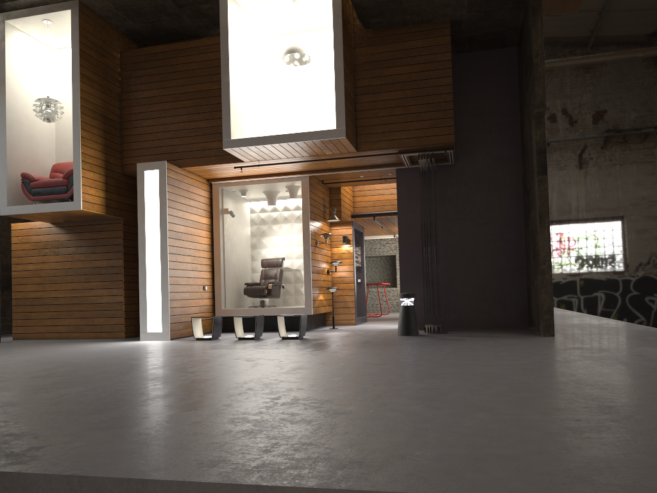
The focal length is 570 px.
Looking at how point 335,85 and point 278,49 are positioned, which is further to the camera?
point 278,49

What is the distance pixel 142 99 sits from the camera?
10.5 meters

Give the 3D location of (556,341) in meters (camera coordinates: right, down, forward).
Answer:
(2.96, 0.87, 7.37)

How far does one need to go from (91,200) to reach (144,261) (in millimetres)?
1343

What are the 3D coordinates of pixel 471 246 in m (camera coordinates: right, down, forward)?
(2.62, -0.52, 10.37)

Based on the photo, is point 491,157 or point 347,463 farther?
point 491,157

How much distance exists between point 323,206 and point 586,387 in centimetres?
861

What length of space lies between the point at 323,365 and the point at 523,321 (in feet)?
18.7

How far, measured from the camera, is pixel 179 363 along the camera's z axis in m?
6.19

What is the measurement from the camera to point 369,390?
412 centimetres

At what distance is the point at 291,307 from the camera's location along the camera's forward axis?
11.4 metres

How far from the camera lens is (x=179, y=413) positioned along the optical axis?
3.52 metres

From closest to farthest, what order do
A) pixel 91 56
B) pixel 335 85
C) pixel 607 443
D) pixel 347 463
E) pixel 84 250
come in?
pixel 347 463 → pixel 607 443 → pixel 335 85 → pixel 91 56 → pixel 84 250

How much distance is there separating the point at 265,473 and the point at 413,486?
0.60m

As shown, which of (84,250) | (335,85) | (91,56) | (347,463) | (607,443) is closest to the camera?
(347,463)

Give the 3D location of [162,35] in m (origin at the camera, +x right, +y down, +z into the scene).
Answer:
(-3.18, -4.58, 10.89)

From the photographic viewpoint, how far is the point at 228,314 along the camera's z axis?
11.3 meters

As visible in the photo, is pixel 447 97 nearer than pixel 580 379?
No

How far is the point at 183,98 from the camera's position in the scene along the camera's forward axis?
1027 centimetres

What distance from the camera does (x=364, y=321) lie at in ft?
44.0

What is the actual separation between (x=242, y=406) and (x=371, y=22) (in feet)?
24.6

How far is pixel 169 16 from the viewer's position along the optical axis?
33.3ft

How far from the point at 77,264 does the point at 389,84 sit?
6582 mm
